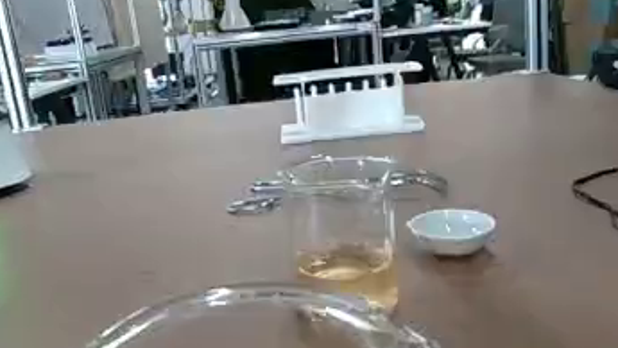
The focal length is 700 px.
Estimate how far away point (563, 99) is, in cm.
119.6
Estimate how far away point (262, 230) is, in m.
0.666
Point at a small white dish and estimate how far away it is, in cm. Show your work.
Location: (448, 230)
Edge pixels: (411, 233), (493, 233)
Size in the image = 493 − 411 = 82 px
True size ≈ 6.3 cm
Distance from the camera = focal length × true size / size in the image = 700 × 6.3 / 82 = 53.8 cm
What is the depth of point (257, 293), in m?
0.150
